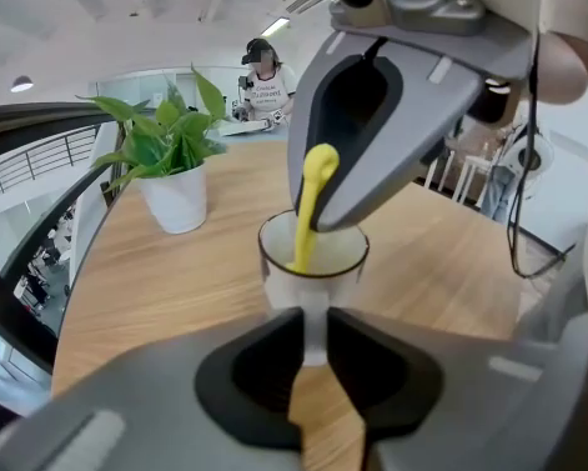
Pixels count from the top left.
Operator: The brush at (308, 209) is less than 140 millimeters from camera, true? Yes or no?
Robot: yes
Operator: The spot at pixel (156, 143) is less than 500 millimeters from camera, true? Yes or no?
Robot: yes
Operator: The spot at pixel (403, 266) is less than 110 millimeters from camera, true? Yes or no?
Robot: no
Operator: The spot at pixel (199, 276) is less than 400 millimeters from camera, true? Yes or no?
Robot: yes
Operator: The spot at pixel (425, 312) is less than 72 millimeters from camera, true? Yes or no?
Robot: no
